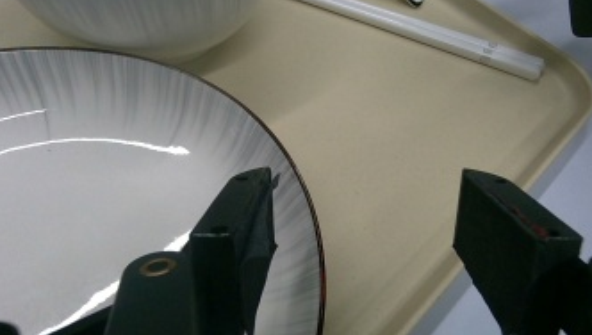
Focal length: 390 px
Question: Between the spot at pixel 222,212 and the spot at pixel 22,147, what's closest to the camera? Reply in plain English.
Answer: Weighing the spot at pixel 222,212 against the spot at pixel 22,147 for camera distance, the nearer is the spot at pixel 222,212.

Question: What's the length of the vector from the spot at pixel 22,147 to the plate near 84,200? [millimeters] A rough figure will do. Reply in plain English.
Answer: The straight-line distance between the spot at pixel 22,147 and the plate near 84,200 is 52 mm.

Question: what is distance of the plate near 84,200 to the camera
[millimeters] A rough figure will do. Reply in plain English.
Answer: The plate near 84,200 lies at roughly 216 mm from the camera.

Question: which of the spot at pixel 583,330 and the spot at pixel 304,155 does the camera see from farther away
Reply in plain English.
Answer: Looking at the spot at pixel 583,330 and the spot at pixel 304,155, the one further back is the spot at pixel 304,155.

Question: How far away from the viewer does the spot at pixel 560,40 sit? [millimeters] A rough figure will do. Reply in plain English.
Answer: Seen from the camera, the spot at pixel 560,40 lies at a depth of 312 mm.

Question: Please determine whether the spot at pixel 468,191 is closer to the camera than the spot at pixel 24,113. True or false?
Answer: True.

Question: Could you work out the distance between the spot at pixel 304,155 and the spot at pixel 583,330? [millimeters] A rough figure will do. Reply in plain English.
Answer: The straight-line distance between the spot at pixel 304,155 and the spot at pixel 583,330 is 182 mm.

